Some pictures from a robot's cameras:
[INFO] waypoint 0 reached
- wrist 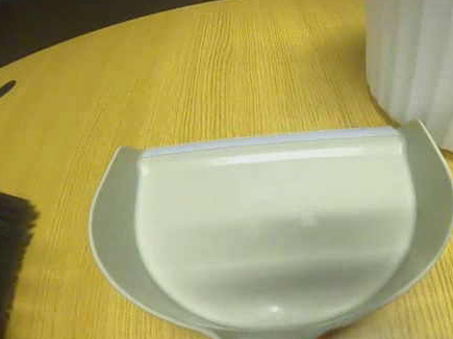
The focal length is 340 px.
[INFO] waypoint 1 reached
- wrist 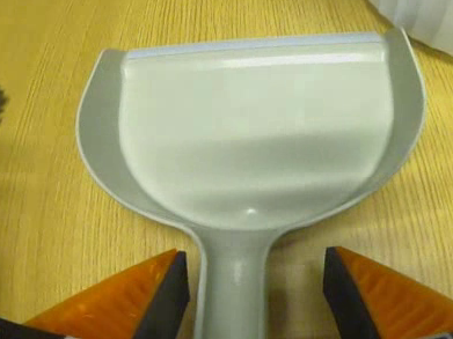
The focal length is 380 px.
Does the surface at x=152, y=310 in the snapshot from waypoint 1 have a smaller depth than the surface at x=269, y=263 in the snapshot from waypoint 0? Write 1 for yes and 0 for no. 1
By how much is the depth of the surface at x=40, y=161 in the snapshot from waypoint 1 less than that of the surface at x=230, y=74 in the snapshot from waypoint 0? 8.1 cm.
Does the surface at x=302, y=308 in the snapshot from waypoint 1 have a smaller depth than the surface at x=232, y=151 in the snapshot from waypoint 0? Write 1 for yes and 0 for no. 1
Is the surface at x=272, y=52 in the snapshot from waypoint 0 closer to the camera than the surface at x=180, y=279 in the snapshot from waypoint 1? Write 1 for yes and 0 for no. 0
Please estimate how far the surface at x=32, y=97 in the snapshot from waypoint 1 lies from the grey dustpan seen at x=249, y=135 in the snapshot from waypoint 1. 16.9 cm.
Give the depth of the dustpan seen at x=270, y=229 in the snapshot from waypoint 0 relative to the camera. 18.0 cm.
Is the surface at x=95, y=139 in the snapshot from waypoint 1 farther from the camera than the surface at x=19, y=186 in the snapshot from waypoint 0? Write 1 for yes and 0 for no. 0
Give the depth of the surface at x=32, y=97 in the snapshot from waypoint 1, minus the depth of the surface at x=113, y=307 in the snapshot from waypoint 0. 7.3 cm.
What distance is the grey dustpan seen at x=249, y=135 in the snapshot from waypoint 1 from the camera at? 21.3 cm.
